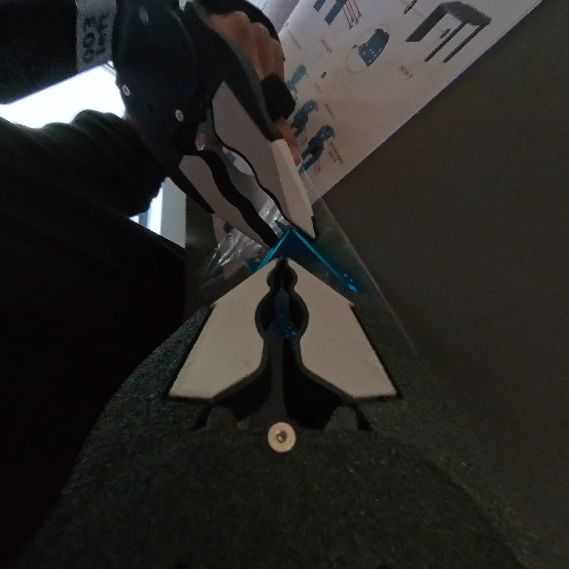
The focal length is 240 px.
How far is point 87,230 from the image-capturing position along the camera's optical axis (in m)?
0.265

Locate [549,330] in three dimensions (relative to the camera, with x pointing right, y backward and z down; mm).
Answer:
(106, -95, 18)

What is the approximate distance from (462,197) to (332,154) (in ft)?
0.327

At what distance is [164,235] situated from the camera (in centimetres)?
166.9

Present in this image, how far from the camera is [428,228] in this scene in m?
0.131

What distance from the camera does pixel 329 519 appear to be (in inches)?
1.61

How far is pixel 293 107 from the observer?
0.168 metres

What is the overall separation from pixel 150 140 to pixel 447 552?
0.229 m

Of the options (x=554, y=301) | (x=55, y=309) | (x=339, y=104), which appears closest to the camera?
(x=554, y=301)

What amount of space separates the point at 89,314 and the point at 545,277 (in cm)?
33.9

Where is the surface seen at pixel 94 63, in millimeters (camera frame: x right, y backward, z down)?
(-108, -135, -126)

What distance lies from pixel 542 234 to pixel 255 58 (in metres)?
0.194

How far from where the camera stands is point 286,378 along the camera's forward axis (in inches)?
7.04

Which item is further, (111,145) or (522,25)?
(111,145)

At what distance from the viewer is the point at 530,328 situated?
9.9cm

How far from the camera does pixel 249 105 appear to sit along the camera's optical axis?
0.429 ft

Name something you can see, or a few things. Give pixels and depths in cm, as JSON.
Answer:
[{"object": "dark sleeve", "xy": [77, 185], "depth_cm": 28.1}]

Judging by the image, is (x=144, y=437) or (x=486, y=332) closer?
(x=144, y=437)
